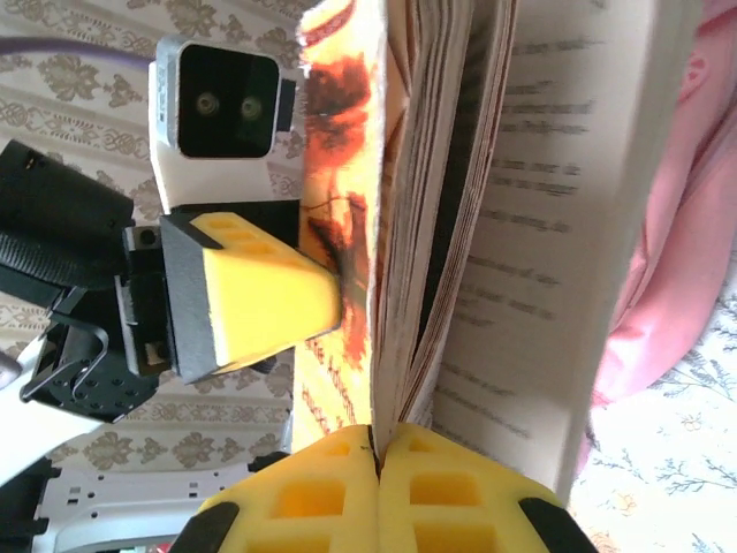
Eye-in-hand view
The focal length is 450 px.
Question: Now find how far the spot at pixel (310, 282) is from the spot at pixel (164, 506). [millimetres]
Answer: 427 millimetres

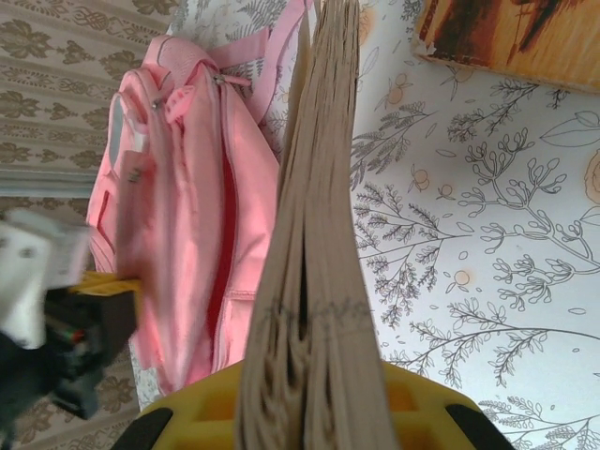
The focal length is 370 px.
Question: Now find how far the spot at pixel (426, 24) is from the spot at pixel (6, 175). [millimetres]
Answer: 852 millimetres

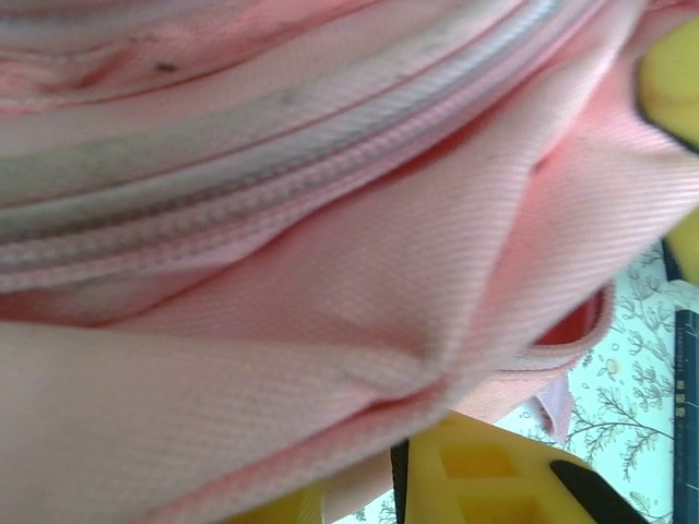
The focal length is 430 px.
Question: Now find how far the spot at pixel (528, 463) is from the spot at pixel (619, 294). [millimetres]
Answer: 266 millimetres

